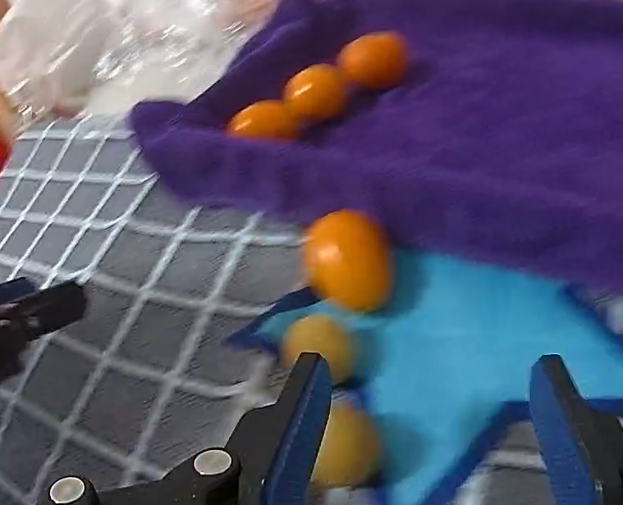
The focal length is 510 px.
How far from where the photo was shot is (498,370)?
160 mm

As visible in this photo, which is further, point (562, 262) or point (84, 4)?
point (84, 4)

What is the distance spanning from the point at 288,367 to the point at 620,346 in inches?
4.70

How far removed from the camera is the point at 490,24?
1.000 feet

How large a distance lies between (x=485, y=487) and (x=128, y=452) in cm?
13.2

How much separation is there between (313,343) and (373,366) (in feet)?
0.081

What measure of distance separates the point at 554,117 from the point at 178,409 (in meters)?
0.225

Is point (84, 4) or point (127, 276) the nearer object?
point (127, 276)

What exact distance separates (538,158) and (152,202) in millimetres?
211

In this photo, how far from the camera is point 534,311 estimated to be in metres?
0.169

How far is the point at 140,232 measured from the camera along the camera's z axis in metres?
0.271

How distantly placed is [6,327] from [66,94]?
50.2 centimetres

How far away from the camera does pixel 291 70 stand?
0.319m

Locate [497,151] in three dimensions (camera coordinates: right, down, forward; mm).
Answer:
(87, -49, 227)

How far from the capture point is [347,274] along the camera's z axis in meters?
0.182

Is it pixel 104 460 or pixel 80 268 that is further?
pixel 80 268

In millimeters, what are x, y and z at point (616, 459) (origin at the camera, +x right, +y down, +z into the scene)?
(48, 35, 67)

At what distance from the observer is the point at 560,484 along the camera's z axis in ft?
0.256

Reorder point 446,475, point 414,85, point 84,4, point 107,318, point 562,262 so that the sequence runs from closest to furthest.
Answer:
point 446,475
point 562,262
point 107,318
point 414,85
point 84,4

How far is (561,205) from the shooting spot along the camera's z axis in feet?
0.500

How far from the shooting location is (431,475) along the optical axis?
14.3 cm

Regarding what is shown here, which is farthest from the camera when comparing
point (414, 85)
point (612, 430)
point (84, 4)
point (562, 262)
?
point (84, 4)

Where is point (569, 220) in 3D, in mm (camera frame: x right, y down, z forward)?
(86, -11, 154)
